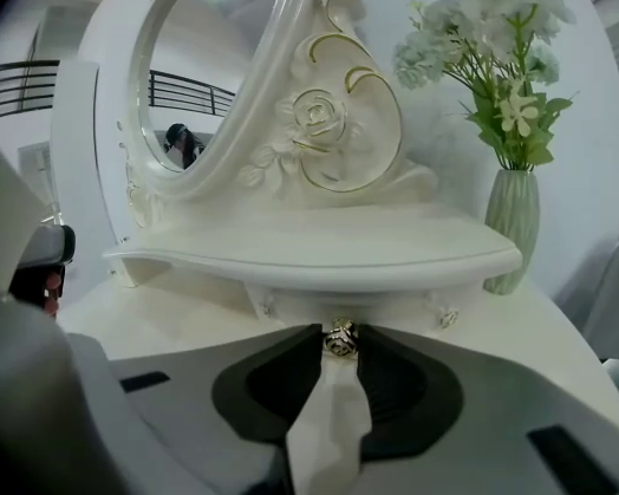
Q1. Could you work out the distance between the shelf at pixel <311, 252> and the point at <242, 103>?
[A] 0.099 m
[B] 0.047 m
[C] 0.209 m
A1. [C] 0.209 m

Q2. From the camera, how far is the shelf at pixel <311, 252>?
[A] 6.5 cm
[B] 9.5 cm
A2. [B] 9.5 cm

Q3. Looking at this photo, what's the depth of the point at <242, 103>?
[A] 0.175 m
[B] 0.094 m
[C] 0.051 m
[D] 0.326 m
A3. [A] 0.175 m

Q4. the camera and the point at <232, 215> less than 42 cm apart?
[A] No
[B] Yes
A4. [B] Yes

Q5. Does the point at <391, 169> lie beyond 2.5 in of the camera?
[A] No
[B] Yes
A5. [B] Yes

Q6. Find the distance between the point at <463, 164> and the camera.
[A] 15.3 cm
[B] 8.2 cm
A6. [A] 15.3 cm

